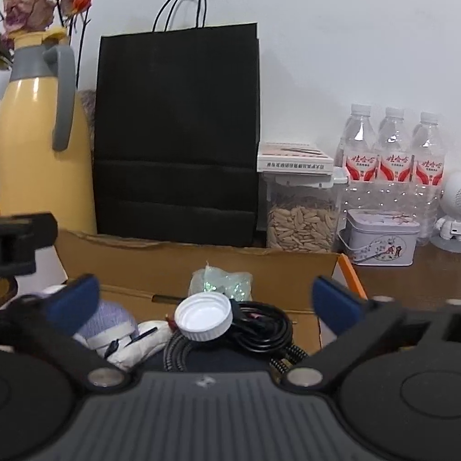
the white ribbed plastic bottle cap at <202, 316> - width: 3.0 centimeters
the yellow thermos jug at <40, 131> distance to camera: 37.0 centimeters
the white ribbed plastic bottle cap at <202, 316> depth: 16.8 centimeters
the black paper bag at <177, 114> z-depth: 47.9 centimeters
